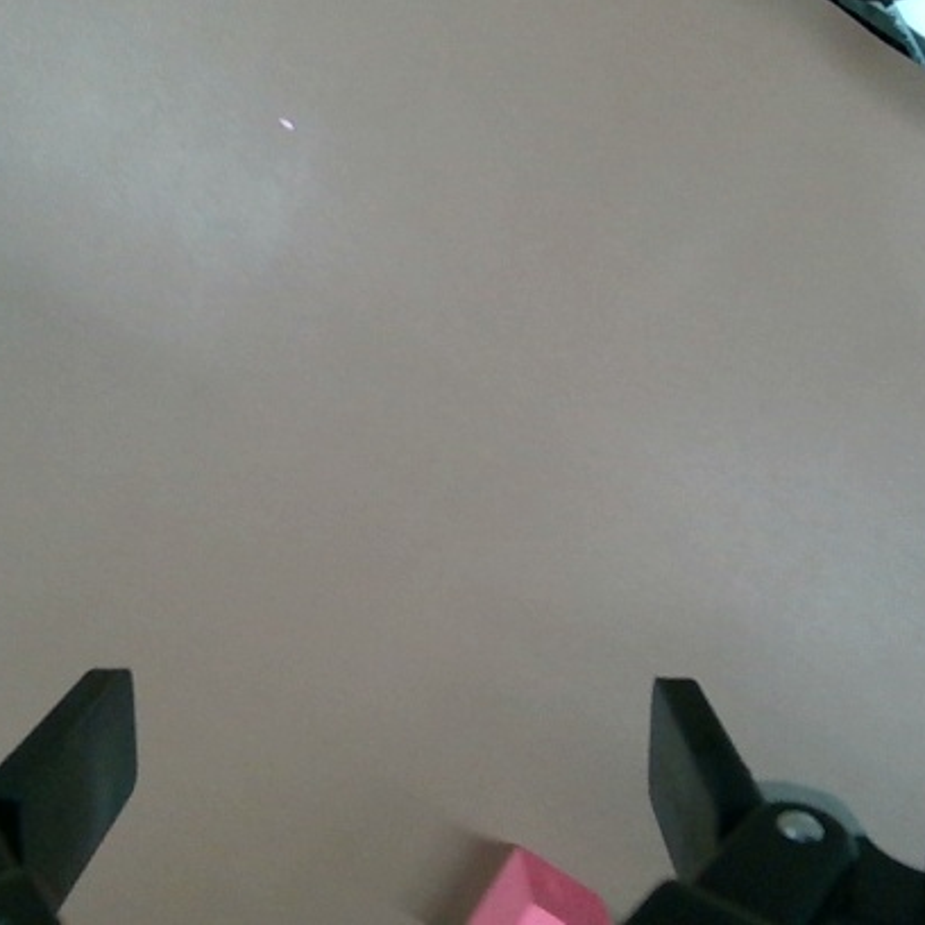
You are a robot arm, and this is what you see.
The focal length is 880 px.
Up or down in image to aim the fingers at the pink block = down
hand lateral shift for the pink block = right by 5.4 centimetres
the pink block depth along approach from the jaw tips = 29.9 centimetres
